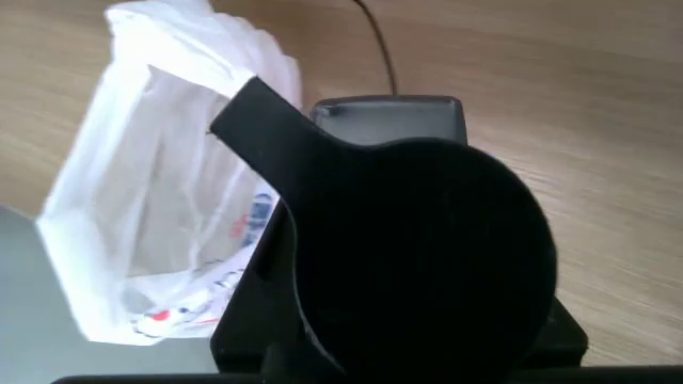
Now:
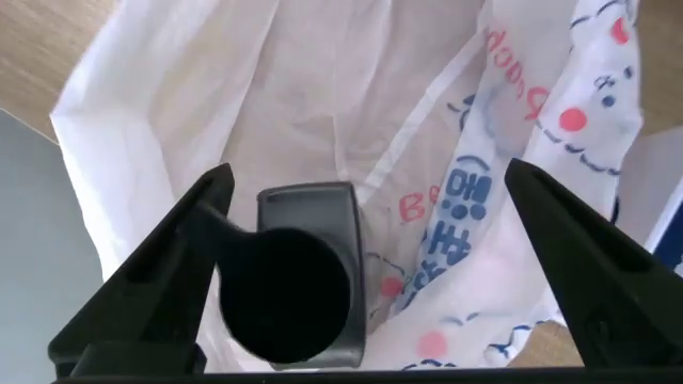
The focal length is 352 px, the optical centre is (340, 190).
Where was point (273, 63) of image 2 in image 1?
[159, 165]
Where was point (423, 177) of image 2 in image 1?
[243, 211]
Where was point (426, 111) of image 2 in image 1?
[242, 174]
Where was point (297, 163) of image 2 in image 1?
[176, 216]
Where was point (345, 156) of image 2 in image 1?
[201, 207]
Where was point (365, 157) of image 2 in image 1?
[213, 206]
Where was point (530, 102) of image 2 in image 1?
hidden
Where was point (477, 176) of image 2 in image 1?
[265, 205]
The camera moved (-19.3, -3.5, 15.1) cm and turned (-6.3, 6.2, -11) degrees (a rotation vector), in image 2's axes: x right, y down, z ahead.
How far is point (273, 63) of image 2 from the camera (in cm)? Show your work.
In image 1: (159, 165)
Lens distortion: small
With the camera's turn undone = (159, 165) rotated by (6.3, -6.2, 11) degrees = (117, 82)
Shift in x = 117 - 273 = -156 px
Pixels from centre = 117 - 340 = -223 px
Depth = (focal length * move right - pixels from centre * move ahead) / shift = (352 * (-19.3) - (-223) * 15.1) / (-156) = (-6793.6 - (-3367.3)) / (-156) = -3426.3 / (-156) = 22.0 cm
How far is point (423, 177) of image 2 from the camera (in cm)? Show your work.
In image 1: (243, 211)
Lens distortion: small
With the camera's turn undone = (243, 211) rotated by (6.3, -6.2, 11) degrees = (202, 149)
Shift in x = 202 - 423 = -221 px
Pixels from centre = 202 - 340 = -138 px
Depth = (focal length * move right - pixels from centre * move ahead) / shift = (352 * (-19.3) - (-138) * 15.1) / (-221) = (-6793.6 - (-2083.8)) / (-221) = -4709.8 / (-221) = 21.3 cm
